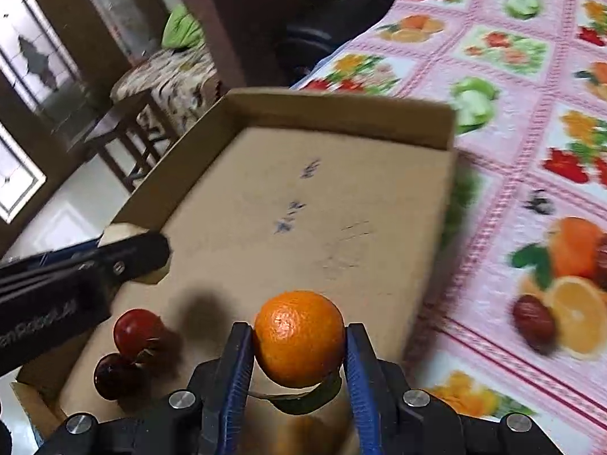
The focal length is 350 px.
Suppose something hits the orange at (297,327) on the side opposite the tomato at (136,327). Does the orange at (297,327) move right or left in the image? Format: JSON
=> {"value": "left"}
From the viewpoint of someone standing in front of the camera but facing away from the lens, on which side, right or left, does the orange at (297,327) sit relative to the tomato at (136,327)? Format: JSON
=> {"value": "right"}
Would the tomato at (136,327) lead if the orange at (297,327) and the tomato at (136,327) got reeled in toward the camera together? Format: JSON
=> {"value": "no"}
